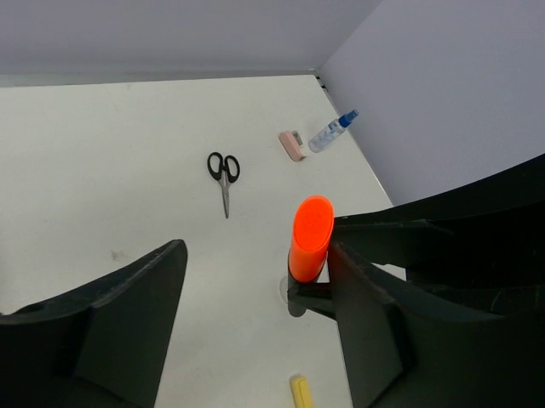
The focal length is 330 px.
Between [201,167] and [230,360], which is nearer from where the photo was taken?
[230,360]

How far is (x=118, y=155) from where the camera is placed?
1.530 feet

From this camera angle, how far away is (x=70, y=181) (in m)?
0.417

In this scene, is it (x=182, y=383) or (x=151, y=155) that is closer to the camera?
(x=182, y=383)

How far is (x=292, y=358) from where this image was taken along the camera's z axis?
0.488m

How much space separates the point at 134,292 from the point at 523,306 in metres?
0.134

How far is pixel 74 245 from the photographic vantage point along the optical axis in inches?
15.36

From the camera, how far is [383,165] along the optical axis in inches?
33.65

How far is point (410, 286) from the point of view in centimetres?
9.3

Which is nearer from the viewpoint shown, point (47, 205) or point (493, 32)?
point (47, 205)

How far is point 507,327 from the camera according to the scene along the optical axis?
0.135ft

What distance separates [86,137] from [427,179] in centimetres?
71.3

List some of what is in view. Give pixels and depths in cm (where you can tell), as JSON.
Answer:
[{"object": "black-handled scissors", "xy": [223, 174], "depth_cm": 55.4}, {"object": "clear blue-capped bottle", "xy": [332, 131]}]

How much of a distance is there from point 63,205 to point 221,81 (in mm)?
381

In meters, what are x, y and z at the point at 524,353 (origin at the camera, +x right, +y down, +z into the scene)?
(0.030, 0.017, 0.039)

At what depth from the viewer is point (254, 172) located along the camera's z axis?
0.596 meters

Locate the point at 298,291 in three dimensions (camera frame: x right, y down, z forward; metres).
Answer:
(0.014, 0.038, 0.153)
